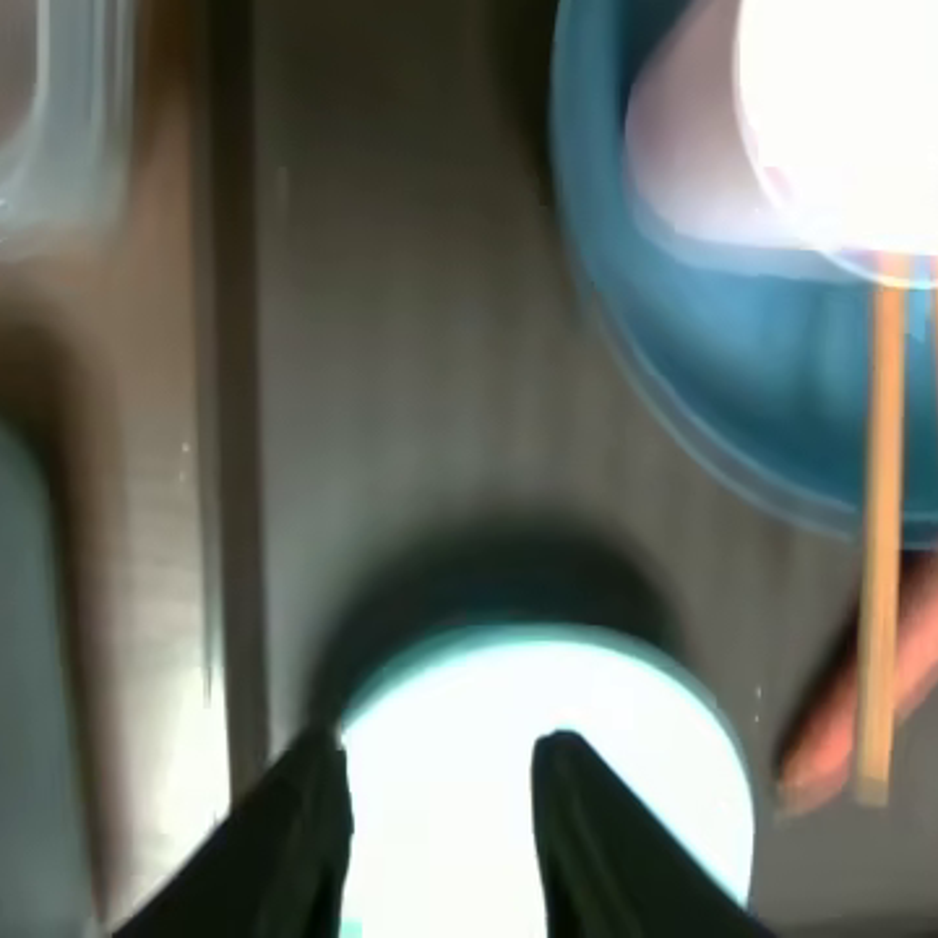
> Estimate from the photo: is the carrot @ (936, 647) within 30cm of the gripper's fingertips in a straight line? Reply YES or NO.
YES
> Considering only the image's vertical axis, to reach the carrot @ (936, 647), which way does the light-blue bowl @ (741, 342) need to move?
down
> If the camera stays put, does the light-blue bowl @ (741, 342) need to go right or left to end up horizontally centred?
left
